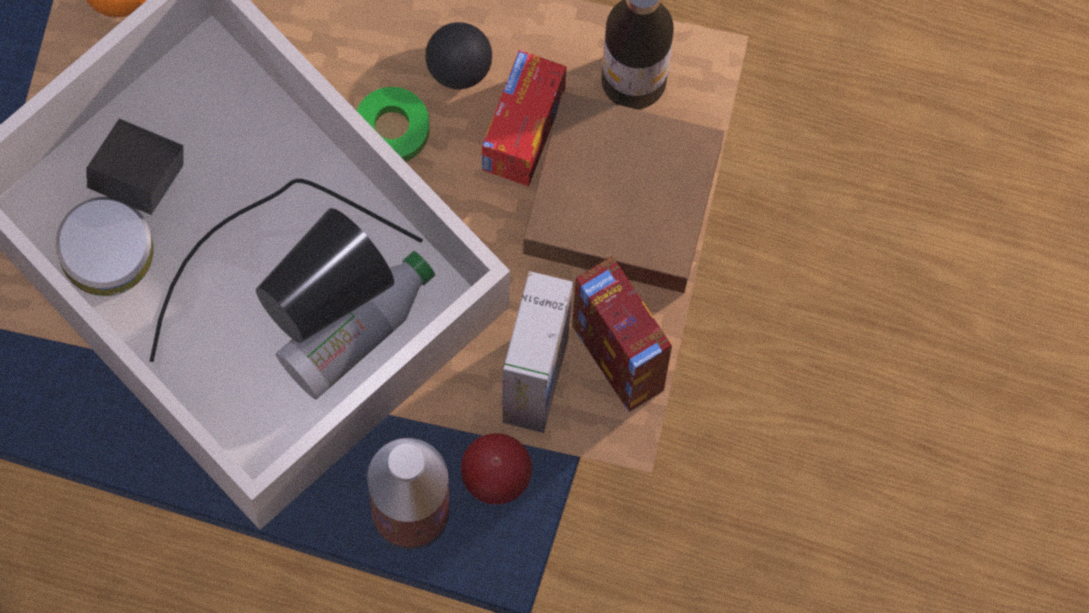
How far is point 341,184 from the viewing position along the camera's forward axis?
351.4 centimetres

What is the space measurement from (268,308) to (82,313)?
163 mm

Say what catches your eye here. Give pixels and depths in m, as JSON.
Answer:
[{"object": "can", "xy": [104, 246], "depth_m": 3.459}, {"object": "box", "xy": [523, 117], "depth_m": 3.458}]

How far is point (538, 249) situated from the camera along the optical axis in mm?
3475

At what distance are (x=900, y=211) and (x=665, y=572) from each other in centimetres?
48.4

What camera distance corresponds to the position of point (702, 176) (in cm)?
347.3

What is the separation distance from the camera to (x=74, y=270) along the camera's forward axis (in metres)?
3.45

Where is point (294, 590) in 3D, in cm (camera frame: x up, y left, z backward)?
(-30.6, 26.9, -417.6)

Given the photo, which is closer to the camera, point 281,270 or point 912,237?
point 281,270

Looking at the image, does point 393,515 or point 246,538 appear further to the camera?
point 246,538

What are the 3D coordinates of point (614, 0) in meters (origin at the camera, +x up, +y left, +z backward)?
(0.343, -0.078, -4.361)

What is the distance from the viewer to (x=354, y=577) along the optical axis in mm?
4181

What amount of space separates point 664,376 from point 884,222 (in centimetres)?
93.3

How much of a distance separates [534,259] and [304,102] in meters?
0.25

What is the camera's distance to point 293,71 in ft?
11.28

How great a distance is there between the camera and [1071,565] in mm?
4196

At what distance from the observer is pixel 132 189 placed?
11.312 ft

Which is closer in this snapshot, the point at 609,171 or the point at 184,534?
the point at 609,171
